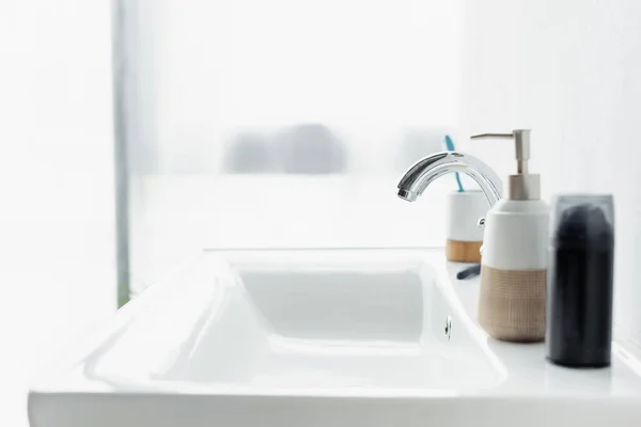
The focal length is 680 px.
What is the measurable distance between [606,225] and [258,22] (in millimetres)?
1760

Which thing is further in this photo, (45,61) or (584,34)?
(45,61)

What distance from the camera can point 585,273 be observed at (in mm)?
536

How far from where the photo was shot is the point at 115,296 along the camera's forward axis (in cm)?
232

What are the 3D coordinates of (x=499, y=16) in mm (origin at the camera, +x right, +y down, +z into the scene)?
(346, -382, 1317)

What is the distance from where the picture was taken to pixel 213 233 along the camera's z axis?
88.7 inches

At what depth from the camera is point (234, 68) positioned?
2.15 meters

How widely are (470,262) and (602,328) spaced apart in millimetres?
561

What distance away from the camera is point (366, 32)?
6.91 ft

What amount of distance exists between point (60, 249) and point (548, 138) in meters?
1.68

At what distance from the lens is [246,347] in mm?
889

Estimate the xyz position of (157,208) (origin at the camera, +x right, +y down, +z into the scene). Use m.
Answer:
(-0.54, -0.02, 2.26)

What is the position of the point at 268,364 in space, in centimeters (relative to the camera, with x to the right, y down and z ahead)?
(-7, 20, 92)

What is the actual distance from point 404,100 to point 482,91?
67 centimetres

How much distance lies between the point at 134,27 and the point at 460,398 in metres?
2.01

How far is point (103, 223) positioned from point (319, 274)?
1403 mm

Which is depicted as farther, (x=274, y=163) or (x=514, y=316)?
(x=274, y=163)

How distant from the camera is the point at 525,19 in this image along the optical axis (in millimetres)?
1083

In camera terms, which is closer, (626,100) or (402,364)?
(626,100)

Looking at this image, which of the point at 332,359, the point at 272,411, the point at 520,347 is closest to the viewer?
the point at 272,411

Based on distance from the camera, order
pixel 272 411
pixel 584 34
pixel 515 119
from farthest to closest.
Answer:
pixel 515 119 → pixel 584 34 → pixel 272 411

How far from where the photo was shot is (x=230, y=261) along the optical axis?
1.16m

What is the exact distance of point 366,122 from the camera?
2148 millimetres
